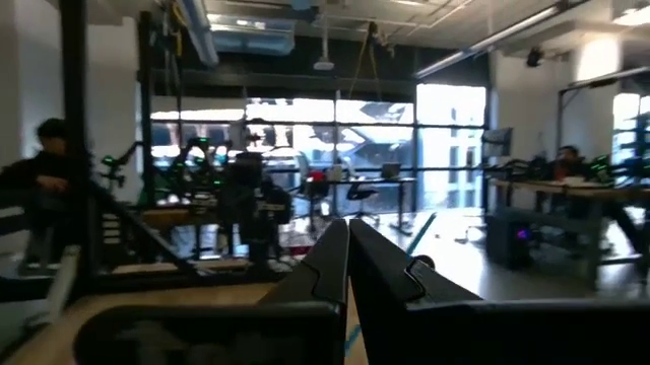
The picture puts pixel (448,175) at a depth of 5.07 meters.
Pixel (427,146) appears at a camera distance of 5.03 meters.
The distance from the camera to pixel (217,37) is 4.11 meters.
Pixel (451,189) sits 5.08 meters from the camera.
